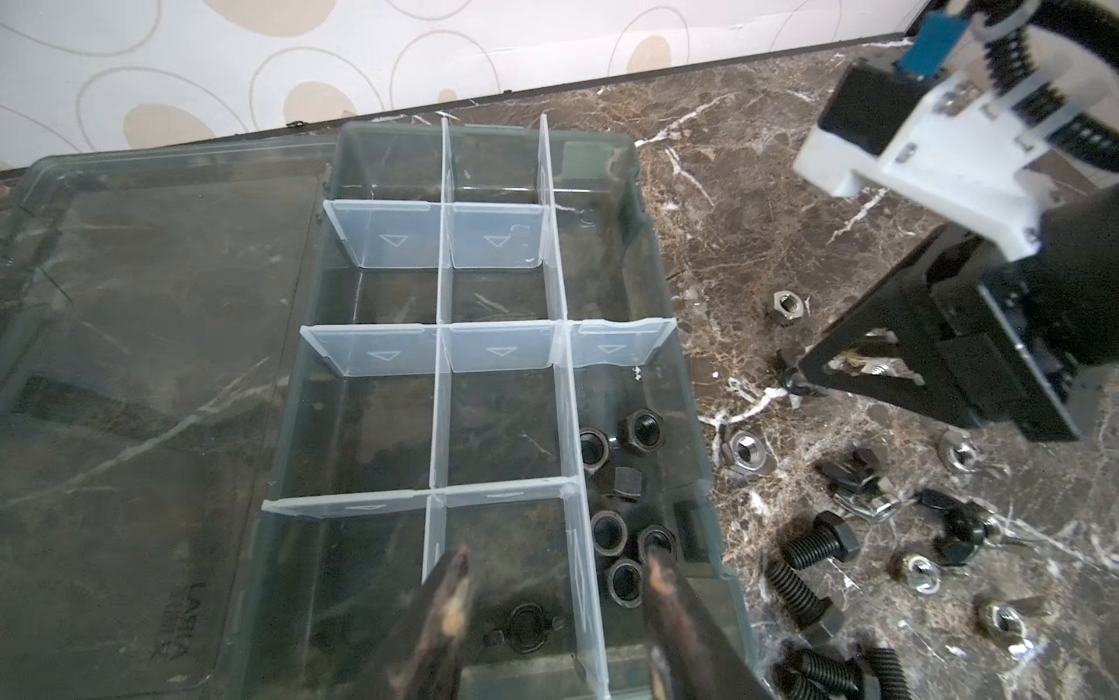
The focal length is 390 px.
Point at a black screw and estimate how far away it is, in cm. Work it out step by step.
Pixel: (833, 541)
Edge pixels: (798, 569), (849, 525)
Size in the image = sqrt((849 - 798)**2 + (569 - 525)**2) = 67 px
Physical size ~ 3.5 cm
Distance = focal length * physical size / size in the image = 390 * 3.5 / 67 = 20.4 cm
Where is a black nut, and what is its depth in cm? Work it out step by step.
Pixel: (639, 431)
Edge pixels: (618, 435), (662, 428)
Size in the image = sqrt((662 - 618)**2 + (435 - 428)**2) = 45 px
Physical size ~ 2.7 cm
Distance = focal length * physical size / size in the image = 390 * 2.7 / 45 = 23.4 cm
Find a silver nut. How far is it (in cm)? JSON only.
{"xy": [787, 310], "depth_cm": 29.1}
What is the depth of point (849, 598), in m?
0.215
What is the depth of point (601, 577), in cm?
20.4
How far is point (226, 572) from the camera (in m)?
0.189
